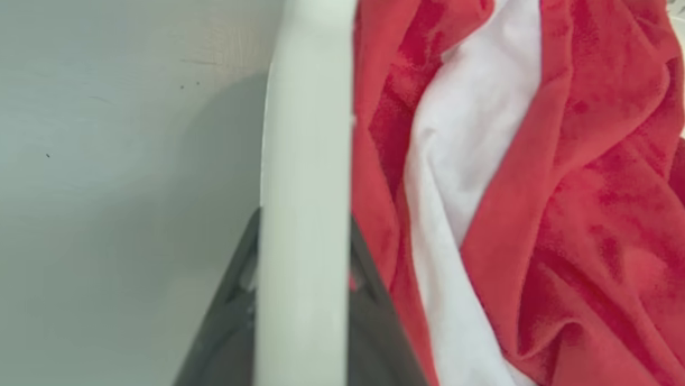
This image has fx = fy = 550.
(1) Tell me the distance from the camera to the spot at [676, 374]. Answer in centimeters. Reply in plain English.
Solution: From where the picture was taken, the spot at [676, 374] is about 16.4 centimeters away.
(2) Taking depth into account, what's the distance between the spot at [540, 166] and the spot at [676, 374]? Answer in centimeters. Reply in plain English.
Solution: The straight-line distance between the spot at [540, 166] and the spot at [676, 374] is 7.2 centimeters.
(3) the depth at the spot at [608, 103]? Answer in centimeters. Reply in plain English.
Solution: Relative to the camera, the spot at [608, 103] sits at a depth of 19.0 centimeters.
